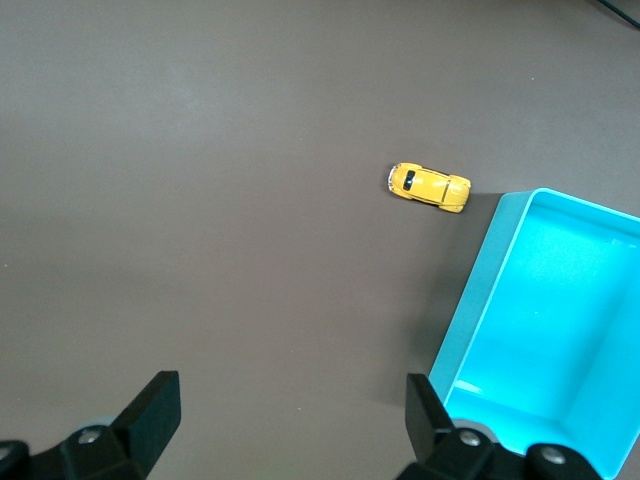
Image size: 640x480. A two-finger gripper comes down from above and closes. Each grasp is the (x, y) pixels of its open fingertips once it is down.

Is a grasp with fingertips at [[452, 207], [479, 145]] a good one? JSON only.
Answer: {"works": false, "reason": "finger_hits_object"}

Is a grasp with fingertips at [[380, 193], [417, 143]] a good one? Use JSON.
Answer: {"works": false, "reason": "slips"}

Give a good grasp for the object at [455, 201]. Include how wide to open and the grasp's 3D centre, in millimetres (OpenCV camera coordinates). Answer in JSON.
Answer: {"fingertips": [[420, 208], [434, 163]], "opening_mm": 64, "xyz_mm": [143, -76, 528]}

